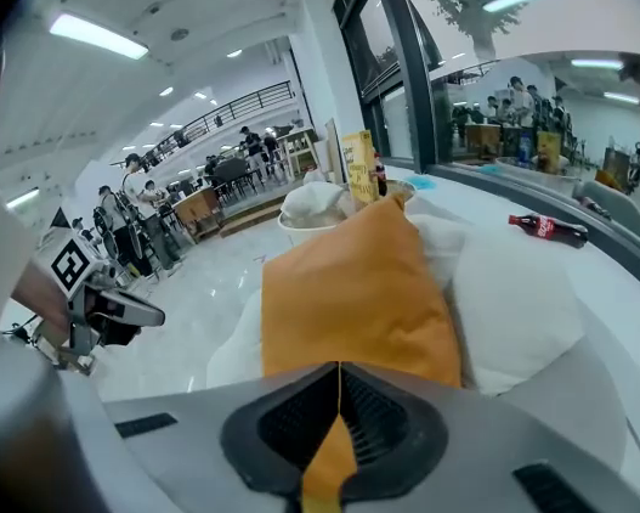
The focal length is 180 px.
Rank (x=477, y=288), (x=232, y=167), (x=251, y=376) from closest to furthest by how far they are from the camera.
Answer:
(x=477, y=288) → (x=251, y=376) → (x=232, y=167)

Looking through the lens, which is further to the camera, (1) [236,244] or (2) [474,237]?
(1) [236,244]

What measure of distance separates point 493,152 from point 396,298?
440.4cm

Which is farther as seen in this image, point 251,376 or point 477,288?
point 251,376

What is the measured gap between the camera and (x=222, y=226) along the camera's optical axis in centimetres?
277.7

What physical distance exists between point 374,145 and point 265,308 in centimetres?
198.9

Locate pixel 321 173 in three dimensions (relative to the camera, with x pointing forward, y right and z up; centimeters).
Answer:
(210.4, 0.1, 98.8)

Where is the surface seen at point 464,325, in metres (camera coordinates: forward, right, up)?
(0.215, 0.216, -0.102)

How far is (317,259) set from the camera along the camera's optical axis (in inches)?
12.48

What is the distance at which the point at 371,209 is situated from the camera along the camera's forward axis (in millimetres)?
315

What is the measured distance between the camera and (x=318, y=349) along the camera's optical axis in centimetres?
25.5

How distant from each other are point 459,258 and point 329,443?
1.173 ft

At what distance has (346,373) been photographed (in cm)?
9.0

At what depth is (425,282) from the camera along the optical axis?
0.23 m

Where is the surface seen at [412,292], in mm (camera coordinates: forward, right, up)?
(223, 123, -47)

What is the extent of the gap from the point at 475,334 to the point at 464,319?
3.0cm

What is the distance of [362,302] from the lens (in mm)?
238

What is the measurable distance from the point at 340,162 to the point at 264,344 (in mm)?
2331

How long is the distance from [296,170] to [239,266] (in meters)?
2.25

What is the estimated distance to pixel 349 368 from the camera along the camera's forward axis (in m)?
0.09

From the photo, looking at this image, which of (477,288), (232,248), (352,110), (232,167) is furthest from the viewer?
(232,167)

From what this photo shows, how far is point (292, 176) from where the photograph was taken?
3.09 m
